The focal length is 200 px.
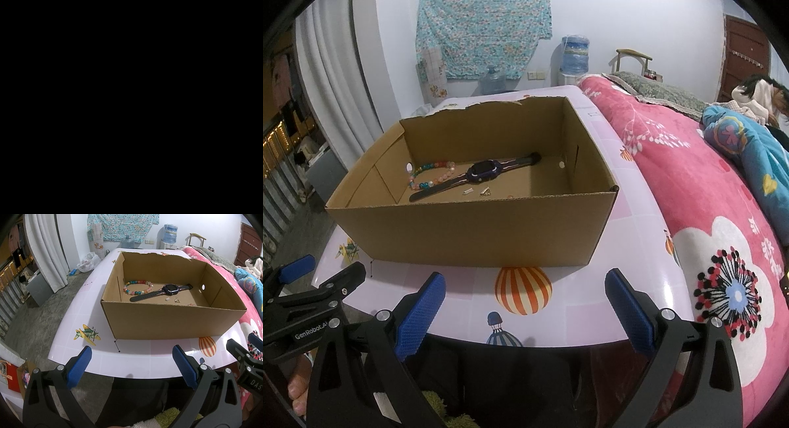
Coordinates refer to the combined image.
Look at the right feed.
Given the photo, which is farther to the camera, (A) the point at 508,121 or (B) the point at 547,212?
(A) the point at 508,121

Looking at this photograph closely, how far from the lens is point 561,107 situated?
0.912 feet

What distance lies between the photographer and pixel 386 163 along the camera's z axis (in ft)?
0.868

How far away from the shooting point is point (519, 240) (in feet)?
0.571

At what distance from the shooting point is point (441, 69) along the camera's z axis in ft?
4.719

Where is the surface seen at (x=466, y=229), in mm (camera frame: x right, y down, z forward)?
(-47, 9, 162)

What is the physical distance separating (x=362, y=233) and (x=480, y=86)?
76.60 inches

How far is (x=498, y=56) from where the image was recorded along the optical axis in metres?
1.484

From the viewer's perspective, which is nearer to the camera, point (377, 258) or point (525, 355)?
point (525, 355)

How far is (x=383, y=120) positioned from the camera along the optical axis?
4.543ft

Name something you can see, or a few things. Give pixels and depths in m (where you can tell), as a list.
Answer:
- dark smartwatch [483, 173]: 0.309 m
- pink floral blanket [707, 214]
- multicoloured bead bracelet [431, 176]
- open cardboard box [474, 231]: 0.163 m
- pink table [467, 290]: 0.207 m

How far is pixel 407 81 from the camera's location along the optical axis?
134.1cm

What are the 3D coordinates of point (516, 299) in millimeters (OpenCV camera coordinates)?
(-7, 85, 198)

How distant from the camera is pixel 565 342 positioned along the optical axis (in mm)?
165

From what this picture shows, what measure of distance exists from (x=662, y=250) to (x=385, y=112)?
6.770 feet

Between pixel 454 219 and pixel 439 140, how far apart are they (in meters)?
0.240

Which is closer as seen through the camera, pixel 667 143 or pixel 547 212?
pixel 547 212

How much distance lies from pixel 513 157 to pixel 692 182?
312 millimetres
